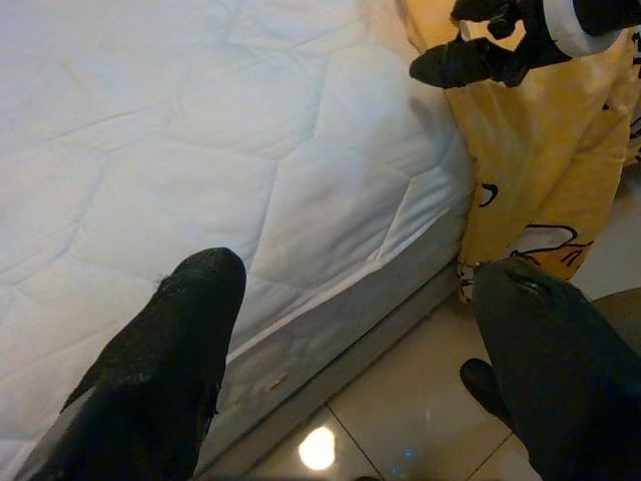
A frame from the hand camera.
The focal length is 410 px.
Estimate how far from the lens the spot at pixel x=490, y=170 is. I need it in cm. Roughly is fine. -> 37 centimeters
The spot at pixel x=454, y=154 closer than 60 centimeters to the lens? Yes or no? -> Yes
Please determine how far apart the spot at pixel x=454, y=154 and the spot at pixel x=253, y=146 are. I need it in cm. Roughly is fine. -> 17 centimeters
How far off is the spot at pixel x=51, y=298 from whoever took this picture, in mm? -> 261 millimeters
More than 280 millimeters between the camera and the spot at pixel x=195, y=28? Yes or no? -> Yes
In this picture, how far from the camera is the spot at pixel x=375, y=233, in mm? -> 342 millimeters
